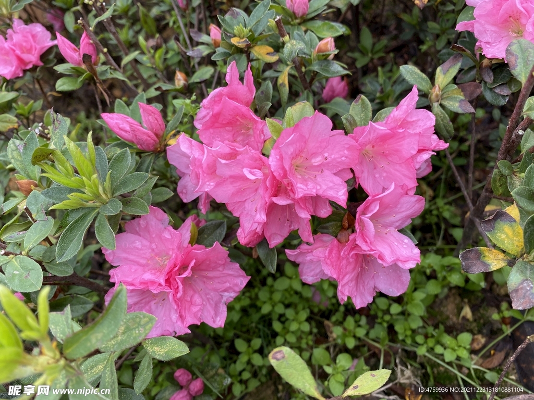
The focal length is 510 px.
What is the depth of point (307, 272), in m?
0.318
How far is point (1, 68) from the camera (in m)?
0.392
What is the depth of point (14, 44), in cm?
38.9
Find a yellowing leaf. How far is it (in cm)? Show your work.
Position in the image: (483, 260)
Edges: (460, 260), (513, 260)
Size in pixels = 513 − 460 = 53 px
Actual size ≈ 3.0 cm
Distance = focal length × actual size / size in pixels = 510 × 3.0 / 53 = 28.9 cm
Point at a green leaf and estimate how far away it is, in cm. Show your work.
Position in the image: (97, 328)
Edges: (69, 358), (125, 289)
Size in pixels = √((125 − 69)² + (358 − 289)²) = 89 px
Actual size ≈ 3.8 cm
Distance = focal length × actual size / size in pixels = 510 × 3.8 / 89 = 21.8 cm
